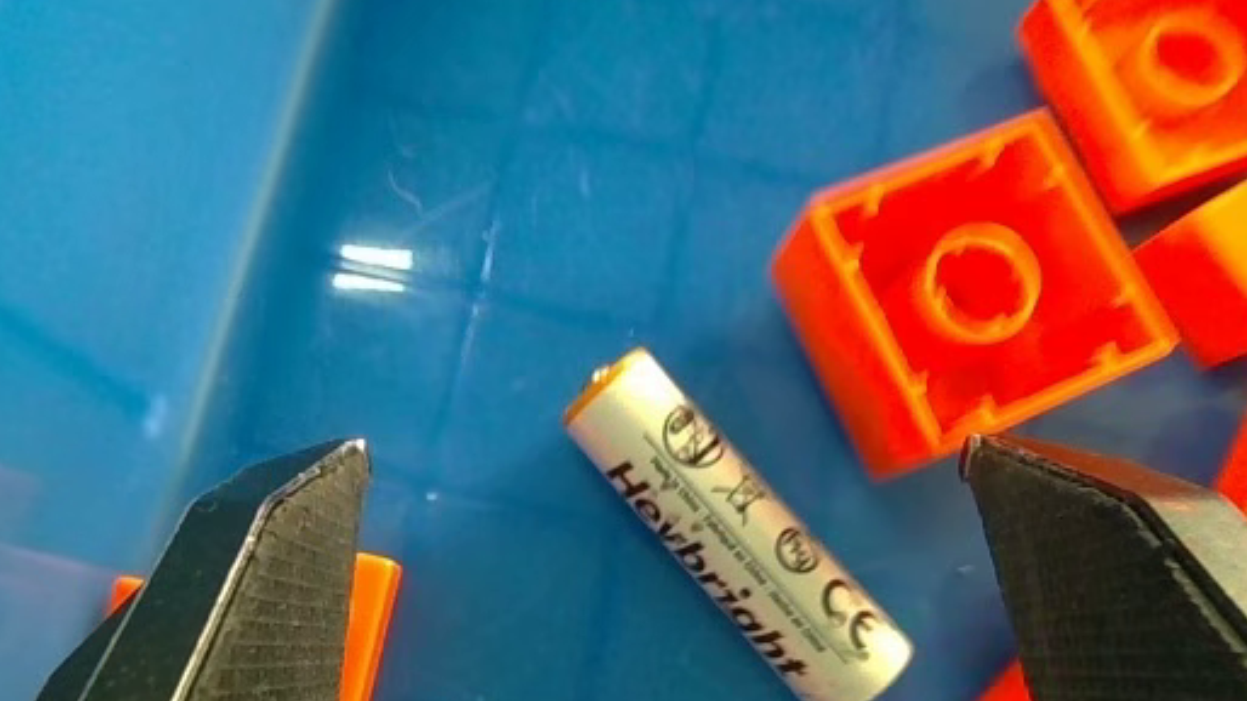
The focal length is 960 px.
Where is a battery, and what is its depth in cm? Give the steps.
Position in the image: (738, 532)
Opposite edges: (592, 381), (878, 695)
Apparent size = √((878 − 592)² + (695 − 381)²) = 425 px
Actual size ≈ 5.4 cm
Depth = focal length × actual size / apparent size = 960 × 5.4 / 425 = 12.2 cm
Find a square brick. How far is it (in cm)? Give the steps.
Position in the image: (969, 285)
Opposite edges: (906, 164), (1025, 416)
Apparent size = √((1025 − 906)² + (416 − 164)²) = 279 px
Actual size ≈ 3.5 cm
Depth = focal length × actual size / apparent size = 960 × 3.5 / 279 = 12.0 cm
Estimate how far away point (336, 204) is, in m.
0.14
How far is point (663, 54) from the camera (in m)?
0.15
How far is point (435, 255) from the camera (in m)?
0.14
